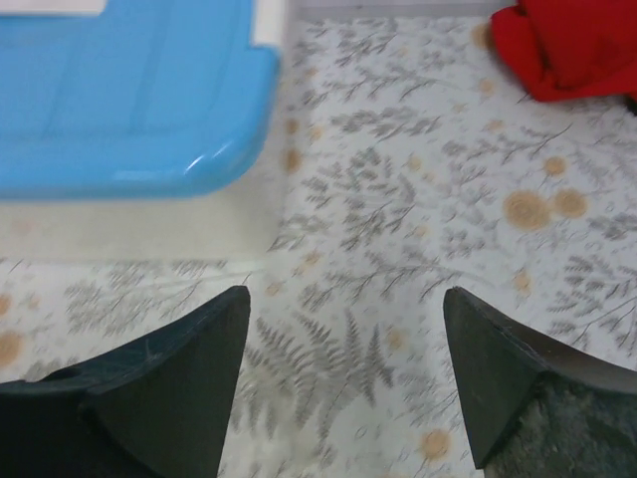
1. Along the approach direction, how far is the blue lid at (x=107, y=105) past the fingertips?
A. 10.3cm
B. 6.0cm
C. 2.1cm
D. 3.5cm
A
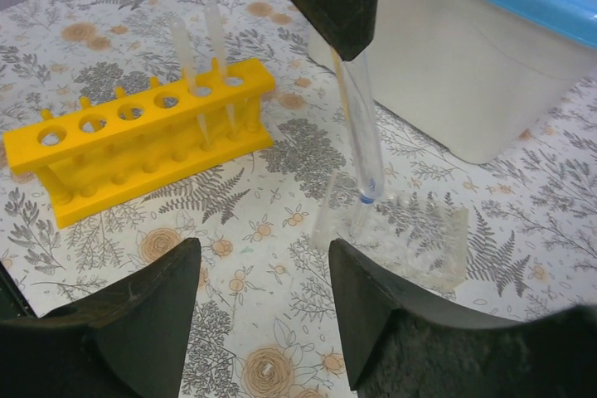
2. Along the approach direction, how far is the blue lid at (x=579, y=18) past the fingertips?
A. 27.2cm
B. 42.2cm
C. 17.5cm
C
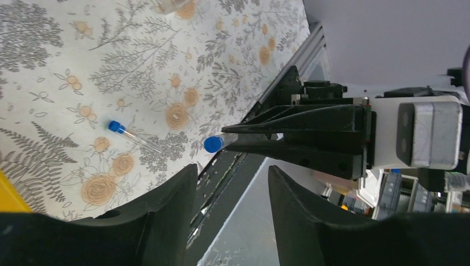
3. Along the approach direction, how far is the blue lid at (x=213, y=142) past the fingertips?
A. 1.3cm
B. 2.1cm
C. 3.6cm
C
